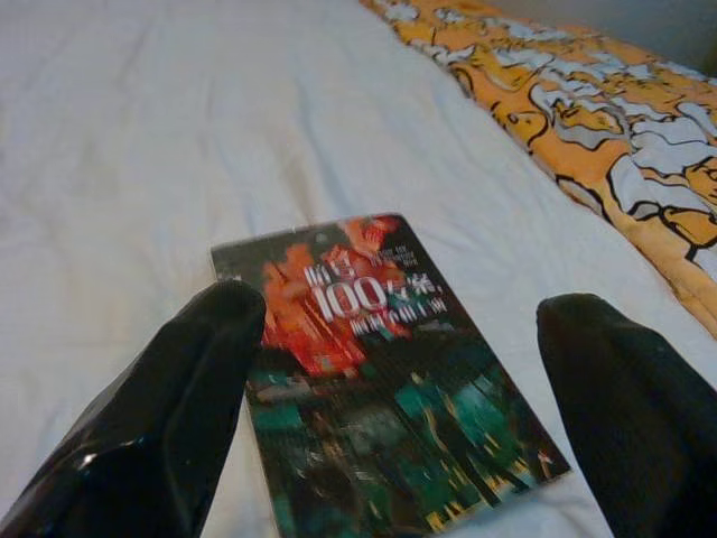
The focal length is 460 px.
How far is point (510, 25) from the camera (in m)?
1.070
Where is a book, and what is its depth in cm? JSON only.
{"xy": [394, 426], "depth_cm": 22.5}
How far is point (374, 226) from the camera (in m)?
0.323
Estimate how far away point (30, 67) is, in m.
0.476
